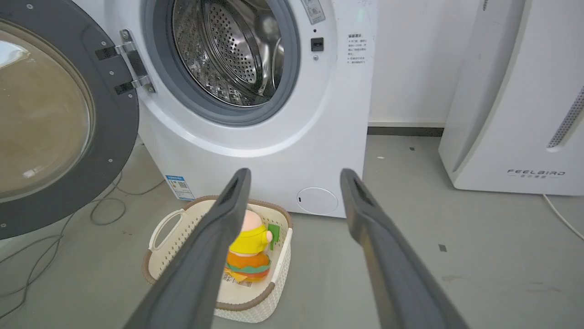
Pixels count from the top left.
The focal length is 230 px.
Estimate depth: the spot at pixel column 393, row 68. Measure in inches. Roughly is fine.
Approx. 33 in
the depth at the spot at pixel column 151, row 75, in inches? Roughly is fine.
Approx. 21 in
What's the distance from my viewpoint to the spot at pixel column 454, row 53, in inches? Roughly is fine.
Approx. 30 in
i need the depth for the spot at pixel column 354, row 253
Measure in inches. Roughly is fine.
Approx. 23 in
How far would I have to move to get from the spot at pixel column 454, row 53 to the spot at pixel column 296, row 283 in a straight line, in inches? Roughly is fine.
Approx. 35 in
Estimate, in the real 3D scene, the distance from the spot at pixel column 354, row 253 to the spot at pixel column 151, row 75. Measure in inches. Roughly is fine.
Approx. 26 in
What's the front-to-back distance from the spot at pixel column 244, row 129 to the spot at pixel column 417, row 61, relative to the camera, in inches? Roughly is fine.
Approx. 10 in
